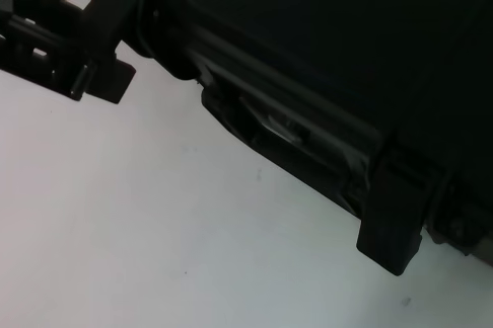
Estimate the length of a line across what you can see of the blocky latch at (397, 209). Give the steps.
Real size ≈ 2.4 cm
Edge pixels: (366, 199), (424, 219)
Size in the image = √((424 − 366)² + (219 − 199)²) = 61 px
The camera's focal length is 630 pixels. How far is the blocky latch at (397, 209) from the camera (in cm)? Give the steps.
Depth = focal length × real size / size in the image = 630 × 2.4 / 61 = 24.8 cm
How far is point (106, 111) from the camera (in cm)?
41.8
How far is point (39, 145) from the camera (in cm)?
42.6
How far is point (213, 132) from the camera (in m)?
0.392
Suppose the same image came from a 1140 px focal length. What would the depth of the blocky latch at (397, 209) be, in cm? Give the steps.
Depth = focal length × real size / size in the image = 1140 × 2.4 / 61 = 44.9 cm
